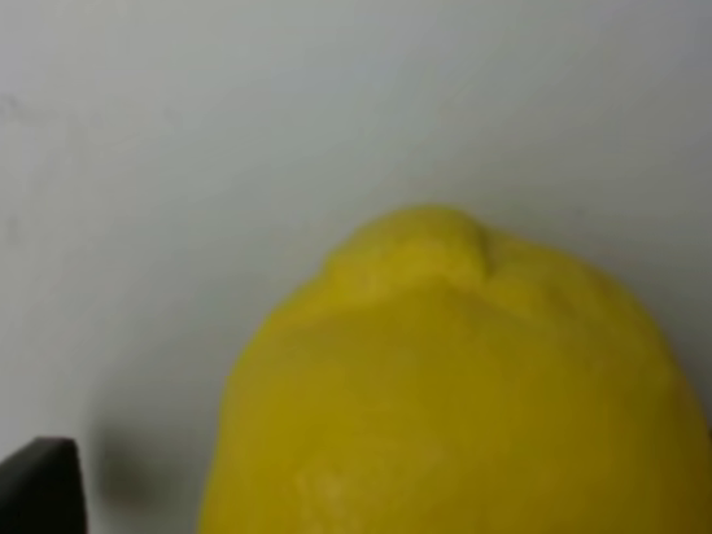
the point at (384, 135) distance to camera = 11.9 centimeters
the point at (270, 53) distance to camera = 11.5 centimeters
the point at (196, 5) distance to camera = 11.4 centimeters
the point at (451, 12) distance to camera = 11.3 centimeters
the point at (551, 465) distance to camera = 7.6 centimeters
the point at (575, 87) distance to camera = 11.5 centimeters
